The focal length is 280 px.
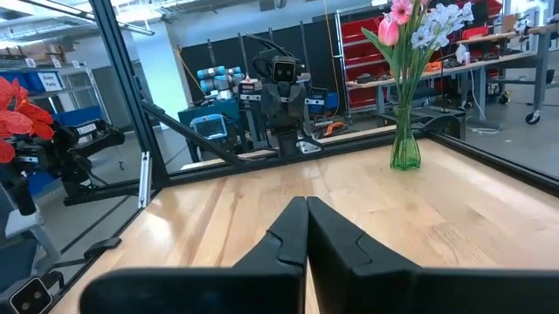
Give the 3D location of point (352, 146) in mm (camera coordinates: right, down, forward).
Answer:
(191, -32, 752)

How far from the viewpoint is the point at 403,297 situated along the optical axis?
39 millimetres

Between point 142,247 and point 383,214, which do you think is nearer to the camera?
point 383,214

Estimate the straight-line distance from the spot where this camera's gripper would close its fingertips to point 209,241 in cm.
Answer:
40.0

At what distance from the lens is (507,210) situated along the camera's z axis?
393 mm

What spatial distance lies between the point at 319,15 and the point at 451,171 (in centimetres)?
449.6

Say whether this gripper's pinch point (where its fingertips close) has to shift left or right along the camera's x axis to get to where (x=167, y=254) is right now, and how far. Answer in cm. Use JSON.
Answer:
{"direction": "left", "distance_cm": 19.4}

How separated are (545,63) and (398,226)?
3584 millimetres

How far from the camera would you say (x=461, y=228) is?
377 millimetres

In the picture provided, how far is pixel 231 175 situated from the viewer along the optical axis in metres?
0.763

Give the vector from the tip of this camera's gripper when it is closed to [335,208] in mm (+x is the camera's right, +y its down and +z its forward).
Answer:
(86, 68, 386)

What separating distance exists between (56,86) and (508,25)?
5.617 metres

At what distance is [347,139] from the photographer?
80.2 centimetres

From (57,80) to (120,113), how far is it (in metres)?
1.122

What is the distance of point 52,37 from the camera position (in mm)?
4250

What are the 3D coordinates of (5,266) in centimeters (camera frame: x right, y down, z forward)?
(-113.1, 44.3, 115.4)

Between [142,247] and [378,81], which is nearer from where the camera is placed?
[142,247]

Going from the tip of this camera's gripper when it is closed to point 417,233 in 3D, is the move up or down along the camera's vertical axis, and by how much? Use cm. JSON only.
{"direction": "down", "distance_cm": 8.4}

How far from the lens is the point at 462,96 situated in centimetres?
358.0

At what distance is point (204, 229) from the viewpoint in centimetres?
51.0

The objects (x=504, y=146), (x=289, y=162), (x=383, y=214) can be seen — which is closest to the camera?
(x=383, y=214)

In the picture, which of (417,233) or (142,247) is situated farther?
(142,247)

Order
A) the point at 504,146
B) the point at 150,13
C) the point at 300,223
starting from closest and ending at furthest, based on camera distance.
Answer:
the point at 300,223 < the point at 504,146 < the point at 150,13

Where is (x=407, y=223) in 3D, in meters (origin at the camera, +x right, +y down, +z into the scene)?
(0.186, 0.095, 0.412)

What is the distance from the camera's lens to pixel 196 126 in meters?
2.631

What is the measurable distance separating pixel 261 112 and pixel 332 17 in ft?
14.098

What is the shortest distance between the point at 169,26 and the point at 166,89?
107.6cm
